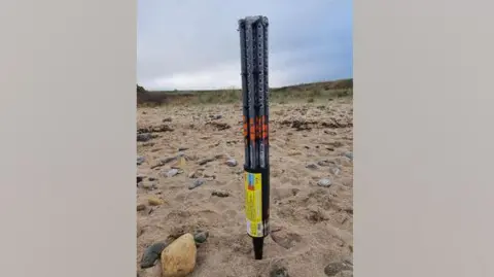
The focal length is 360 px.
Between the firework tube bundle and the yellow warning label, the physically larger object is the firework tube bundle.
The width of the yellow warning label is 2.0 in.
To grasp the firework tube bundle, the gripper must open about 2.9 in.
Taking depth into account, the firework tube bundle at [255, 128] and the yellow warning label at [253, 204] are 9.5 in apart.
